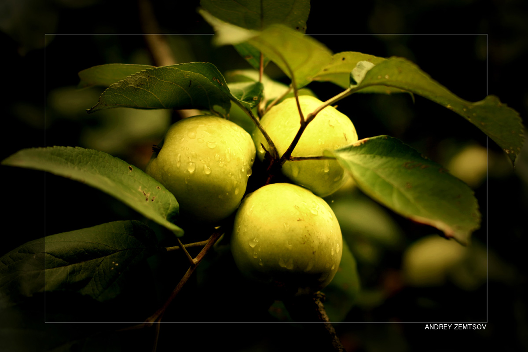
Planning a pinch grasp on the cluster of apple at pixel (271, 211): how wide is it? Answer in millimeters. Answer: The real-world width of the cluster of apple at pixel (271, 211) is close to 120 millimeters.
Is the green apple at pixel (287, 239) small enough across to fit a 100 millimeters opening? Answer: Yes
